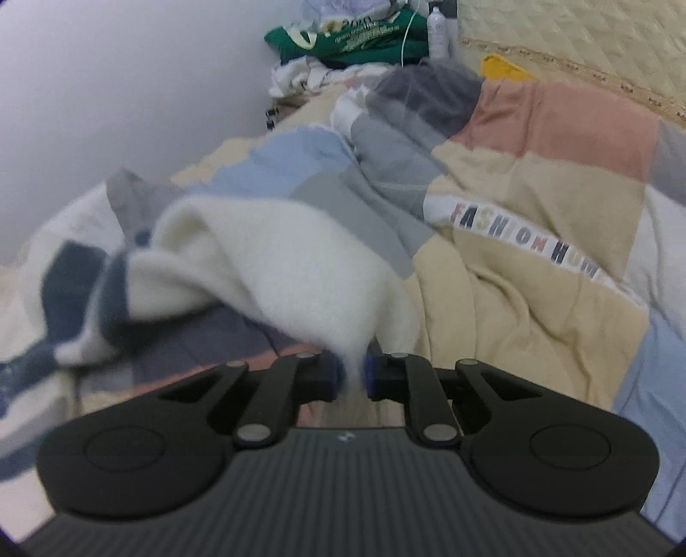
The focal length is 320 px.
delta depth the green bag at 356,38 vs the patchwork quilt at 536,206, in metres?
0.461
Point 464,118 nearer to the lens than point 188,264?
No
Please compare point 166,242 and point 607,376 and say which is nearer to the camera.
point 607,376
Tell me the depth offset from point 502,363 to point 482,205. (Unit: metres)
0.068
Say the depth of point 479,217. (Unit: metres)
0.246
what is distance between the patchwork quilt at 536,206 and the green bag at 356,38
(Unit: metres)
0.753
